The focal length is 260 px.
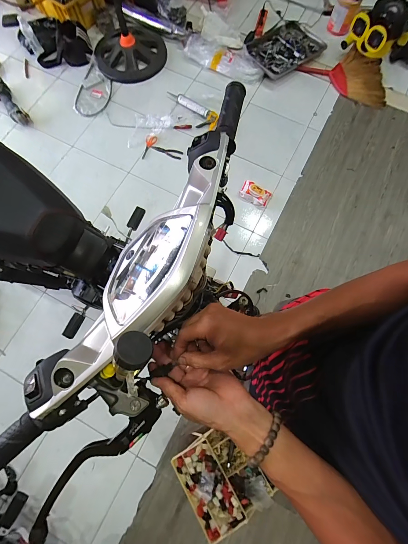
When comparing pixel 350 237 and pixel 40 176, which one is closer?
pixel 40 176

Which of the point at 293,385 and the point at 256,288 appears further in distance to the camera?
the point at 256,288

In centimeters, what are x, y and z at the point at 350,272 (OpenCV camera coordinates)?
(80.2, 0.1, 143.5)

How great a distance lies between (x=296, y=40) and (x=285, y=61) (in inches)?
8.37

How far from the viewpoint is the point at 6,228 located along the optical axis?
60.7cm

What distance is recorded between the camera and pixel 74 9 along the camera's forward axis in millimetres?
1792

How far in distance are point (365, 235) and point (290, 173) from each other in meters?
0.569

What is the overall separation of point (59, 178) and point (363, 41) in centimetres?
200.3

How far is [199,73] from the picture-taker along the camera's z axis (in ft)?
6.020

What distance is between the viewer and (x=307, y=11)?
6.094 ft

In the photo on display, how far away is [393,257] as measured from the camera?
4.604 ft

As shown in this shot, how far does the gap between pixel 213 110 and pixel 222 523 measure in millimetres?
2095

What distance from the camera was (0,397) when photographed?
1.296m

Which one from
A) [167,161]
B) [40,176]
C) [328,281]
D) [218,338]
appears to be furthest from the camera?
[167,161]

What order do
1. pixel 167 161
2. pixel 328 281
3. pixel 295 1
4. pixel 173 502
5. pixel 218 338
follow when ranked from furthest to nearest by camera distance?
1. pixel 295 1
2. pixel 167 161
3. pixel 328 281
4. pixel 173 502
5. pixel 218 338

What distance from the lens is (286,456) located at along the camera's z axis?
292 mm

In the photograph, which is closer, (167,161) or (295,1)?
(167,161)

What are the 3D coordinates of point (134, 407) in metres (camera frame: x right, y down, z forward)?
(-0.081, 0.158, 0.309)

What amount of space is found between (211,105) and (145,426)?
1.876 m

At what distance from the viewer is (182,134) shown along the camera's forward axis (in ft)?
5.487

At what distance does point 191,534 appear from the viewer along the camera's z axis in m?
1.116

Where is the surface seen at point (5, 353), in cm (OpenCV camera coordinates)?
(-98.9, 41.0, 133.0)

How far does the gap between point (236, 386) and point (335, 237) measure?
4.649ft
